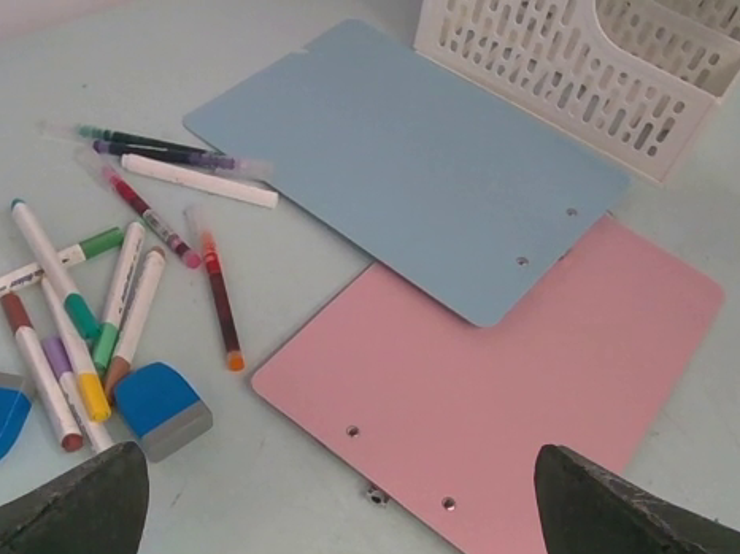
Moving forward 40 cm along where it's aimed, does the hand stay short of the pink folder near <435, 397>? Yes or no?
no
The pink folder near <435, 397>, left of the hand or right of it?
Easy: right.
